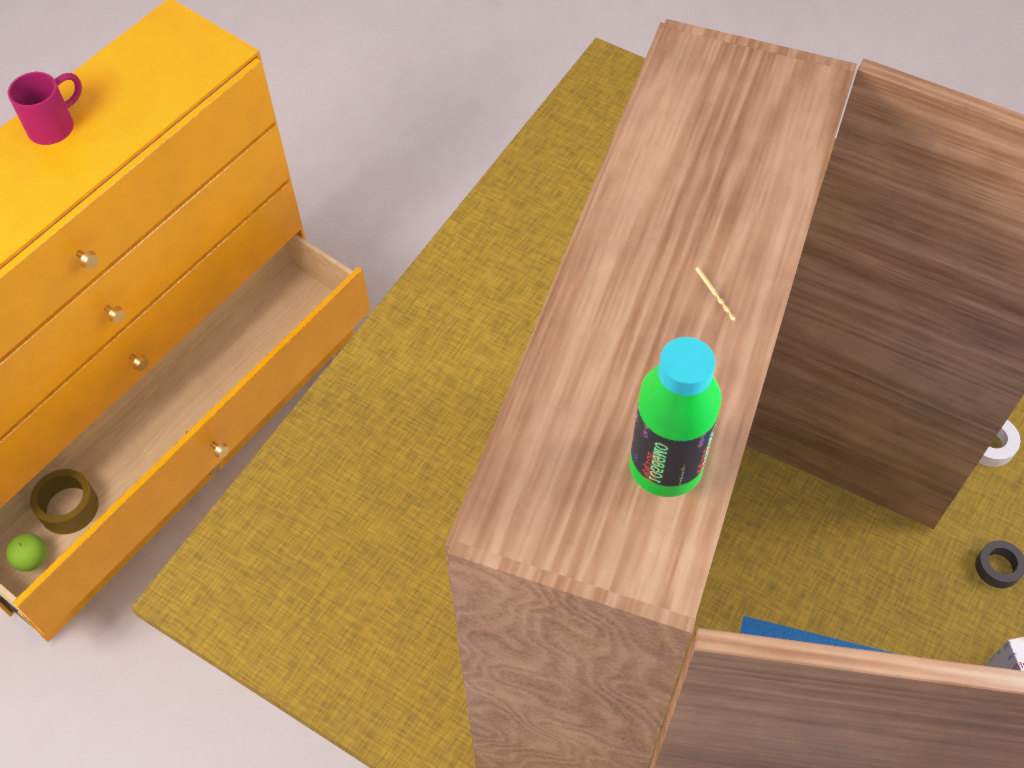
is point (x=622, y=212) more distant from the lens than the bottle @ (x=675, y=419)
Reply YES or NO.
=> YES.
depth check: point (x=1012, y=735) beyond point (x=245, y=356)? Reply YES or NO.
=> NO.
Can you tell if point (x=974, y=655) is more than 600 mm away from the camera? Reply YES or NO.
=> YES.
Estimate depth: point (x=680, y=145).
=> About 922 mm from the camera.
how far away is point (x=807, y=639) from the camera in this shot
=> It's 1357 mm away.
